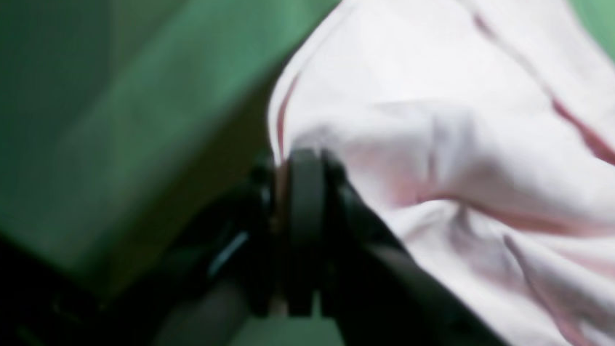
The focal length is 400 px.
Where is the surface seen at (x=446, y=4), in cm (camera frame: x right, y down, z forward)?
(11.0, -13.3, 32.9)

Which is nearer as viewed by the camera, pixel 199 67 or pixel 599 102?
pixel 199 67

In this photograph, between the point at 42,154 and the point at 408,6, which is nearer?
the point at 42,154

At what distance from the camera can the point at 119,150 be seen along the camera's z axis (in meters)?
0.222

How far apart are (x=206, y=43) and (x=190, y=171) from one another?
0.274ft

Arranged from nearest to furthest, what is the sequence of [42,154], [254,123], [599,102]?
[42,154] → [254,123] → [599,102]

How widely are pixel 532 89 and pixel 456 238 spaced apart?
0.156m

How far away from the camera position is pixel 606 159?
1.190 feet

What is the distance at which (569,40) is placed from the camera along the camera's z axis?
37.2 centimetres

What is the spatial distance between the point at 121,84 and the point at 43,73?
0.040 meters

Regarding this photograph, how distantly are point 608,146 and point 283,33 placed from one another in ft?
0.993

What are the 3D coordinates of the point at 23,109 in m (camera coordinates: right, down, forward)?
(-0.153, -0.034, 0.207)

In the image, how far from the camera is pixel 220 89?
0.251 m

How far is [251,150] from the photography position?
251 millimetres

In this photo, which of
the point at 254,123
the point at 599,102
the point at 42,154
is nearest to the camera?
the point at 42,154

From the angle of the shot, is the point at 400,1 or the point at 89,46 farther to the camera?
the point at 400,1

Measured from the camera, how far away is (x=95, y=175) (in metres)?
0.215

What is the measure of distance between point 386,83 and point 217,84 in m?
0.118

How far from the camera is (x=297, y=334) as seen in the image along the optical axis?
0.244m

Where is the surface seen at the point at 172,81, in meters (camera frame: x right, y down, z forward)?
(-0.082, -0.055, 0.241)

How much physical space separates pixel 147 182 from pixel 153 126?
0.111 feet

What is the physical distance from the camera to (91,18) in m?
0.230

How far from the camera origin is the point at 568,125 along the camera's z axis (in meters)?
0.350
